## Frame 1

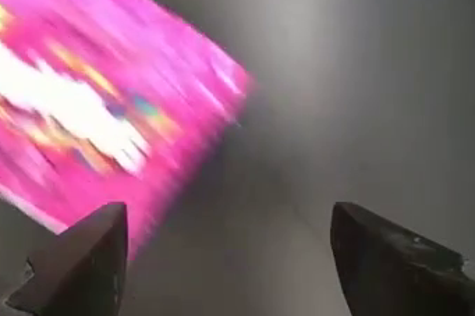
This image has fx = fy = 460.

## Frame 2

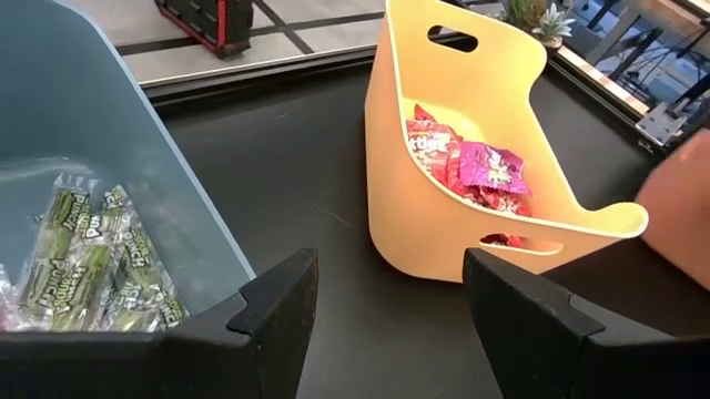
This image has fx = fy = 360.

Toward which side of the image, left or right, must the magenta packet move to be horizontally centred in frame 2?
Left.

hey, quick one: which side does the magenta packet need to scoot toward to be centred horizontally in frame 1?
Right.

